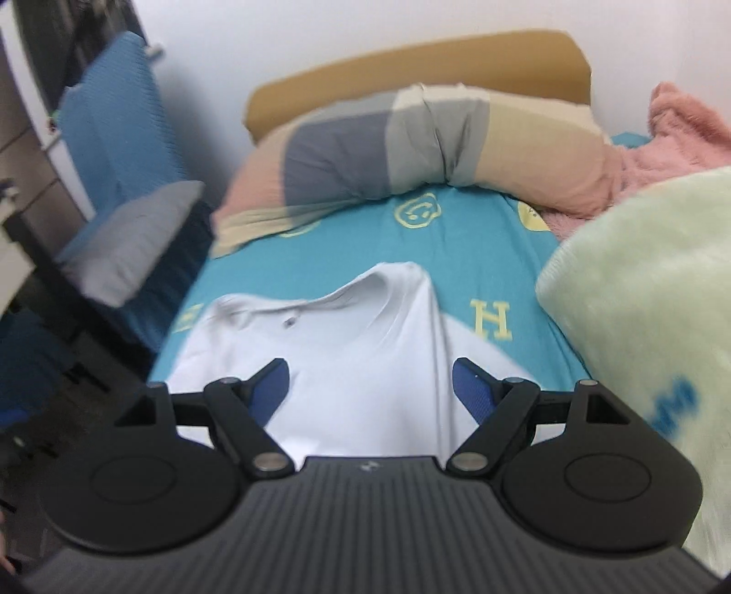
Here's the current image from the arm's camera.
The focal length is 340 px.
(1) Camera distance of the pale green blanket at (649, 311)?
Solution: 15.8 centimetres
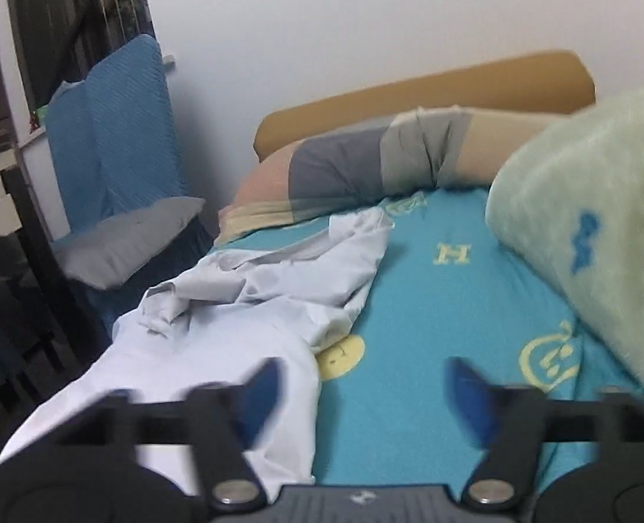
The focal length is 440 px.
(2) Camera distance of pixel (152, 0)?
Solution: 112.6 centimetres
